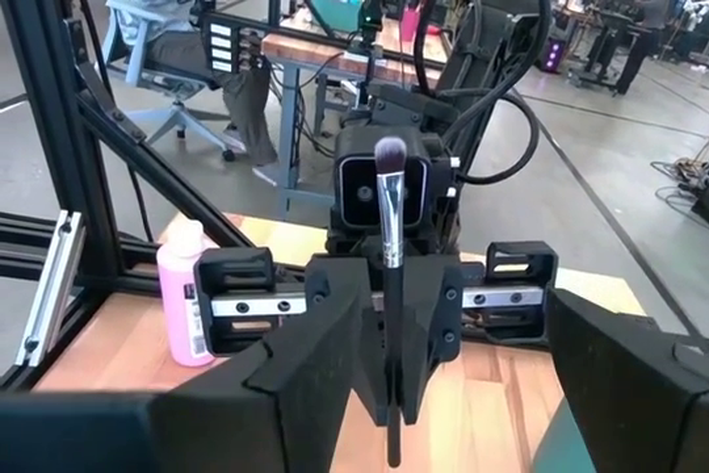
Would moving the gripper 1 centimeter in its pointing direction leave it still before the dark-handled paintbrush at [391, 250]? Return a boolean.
True
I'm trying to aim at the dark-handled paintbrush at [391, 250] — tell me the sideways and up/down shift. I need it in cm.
2 centimeters to the left, 0 centimeters up
